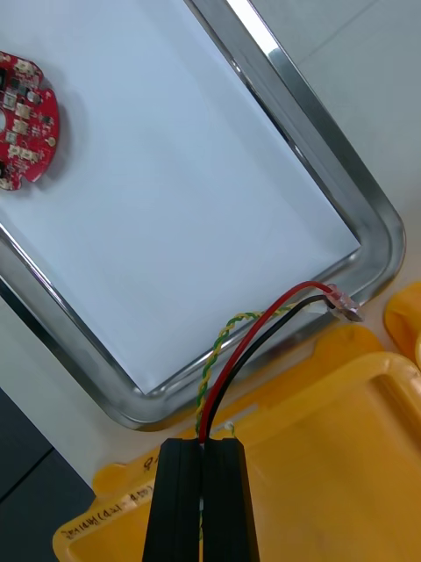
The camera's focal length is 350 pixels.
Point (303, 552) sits 327 mm from the camera.
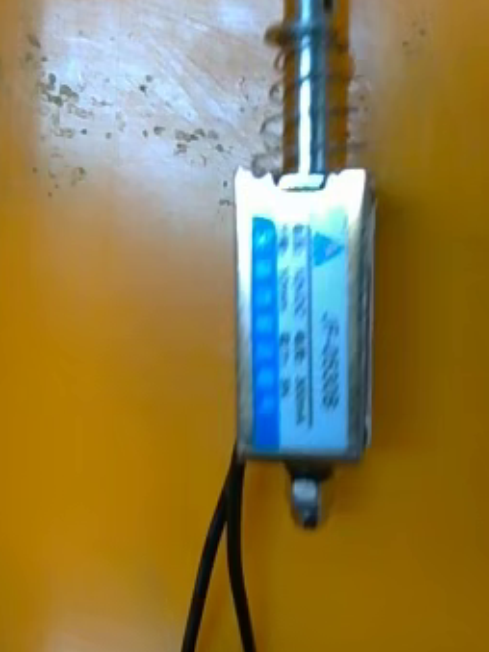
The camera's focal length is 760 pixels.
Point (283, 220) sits 79 mm from the camera.
